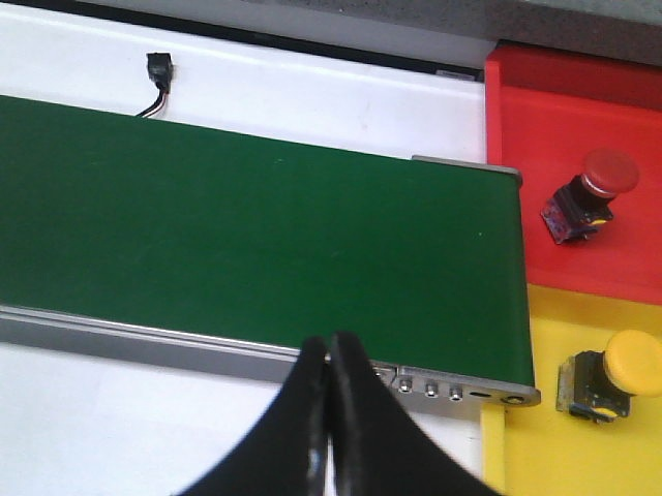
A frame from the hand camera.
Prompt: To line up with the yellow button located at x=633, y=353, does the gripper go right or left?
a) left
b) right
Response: b)

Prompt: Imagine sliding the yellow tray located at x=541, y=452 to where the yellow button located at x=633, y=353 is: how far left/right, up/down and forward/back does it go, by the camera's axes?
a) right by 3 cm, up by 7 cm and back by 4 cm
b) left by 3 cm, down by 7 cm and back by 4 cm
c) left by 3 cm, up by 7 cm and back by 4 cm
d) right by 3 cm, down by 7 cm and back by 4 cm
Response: a)

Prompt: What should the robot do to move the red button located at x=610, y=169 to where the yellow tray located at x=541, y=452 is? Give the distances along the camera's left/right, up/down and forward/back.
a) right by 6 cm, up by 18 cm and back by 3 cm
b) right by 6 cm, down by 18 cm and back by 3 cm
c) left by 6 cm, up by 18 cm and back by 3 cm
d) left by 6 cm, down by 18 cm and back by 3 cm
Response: d)

